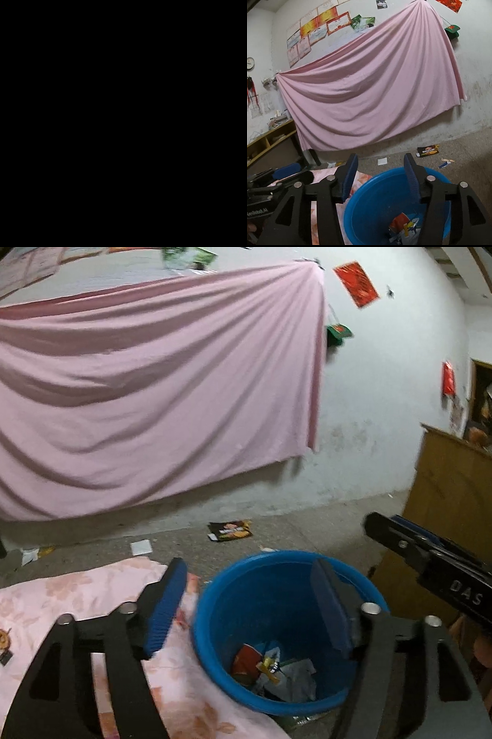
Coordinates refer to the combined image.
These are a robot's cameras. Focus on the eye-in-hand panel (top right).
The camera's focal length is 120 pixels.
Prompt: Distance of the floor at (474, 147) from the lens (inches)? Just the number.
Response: 28.2

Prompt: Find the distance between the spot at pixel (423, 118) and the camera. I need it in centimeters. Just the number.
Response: 90.6

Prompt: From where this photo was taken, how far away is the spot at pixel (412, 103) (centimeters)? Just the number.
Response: 89.3

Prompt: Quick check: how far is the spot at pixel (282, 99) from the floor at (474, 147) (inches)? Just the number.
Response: 91.1

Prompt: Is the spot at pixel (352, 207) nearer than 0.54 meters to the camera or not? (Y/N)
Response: Y

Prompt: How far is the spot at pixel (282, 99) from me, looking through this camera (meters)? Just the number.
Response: 1.255

